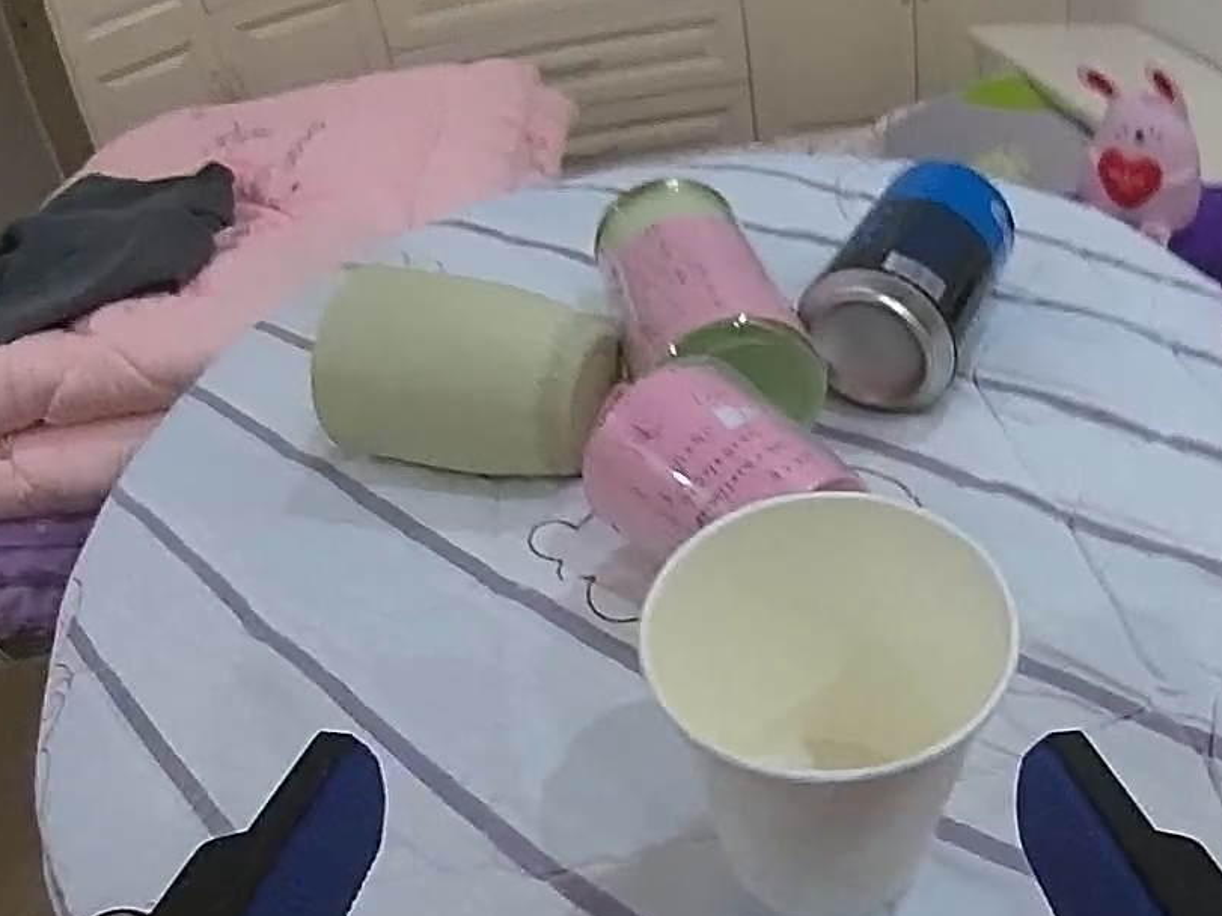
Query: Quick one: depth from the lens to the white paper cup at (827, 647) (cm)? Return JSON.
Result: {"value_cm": 21.7}
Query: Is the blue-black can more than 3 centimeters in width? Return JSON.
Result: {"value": true}
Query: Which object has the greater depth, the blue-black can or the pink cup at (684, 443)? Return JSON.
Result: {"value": "blue-black can"}
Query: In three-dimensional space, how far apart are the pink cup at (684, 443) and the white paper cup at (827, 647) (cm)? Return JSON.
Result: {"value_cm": 7.9}
